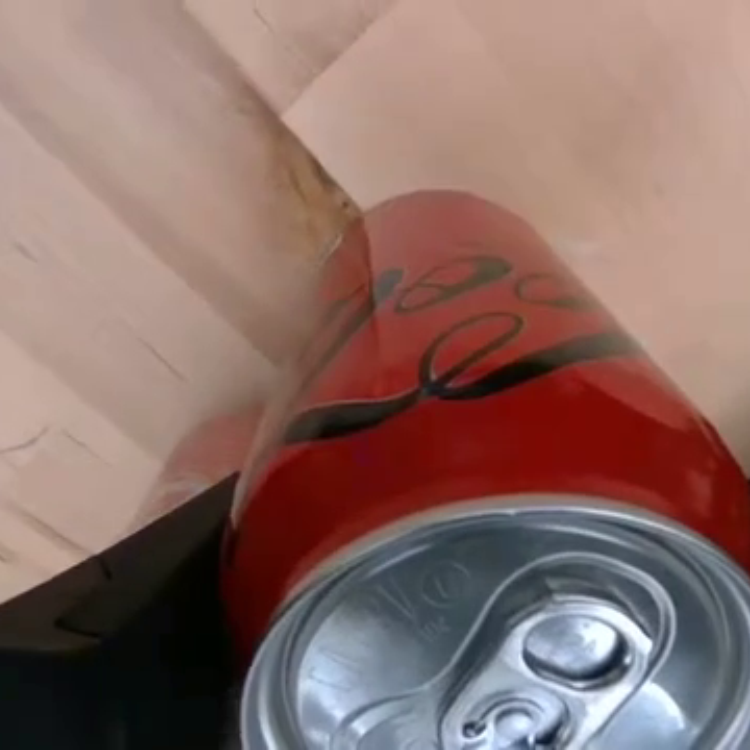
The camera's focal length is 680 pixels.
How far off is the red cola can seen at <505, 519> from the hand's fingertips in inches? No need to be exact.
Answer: 2 inches.
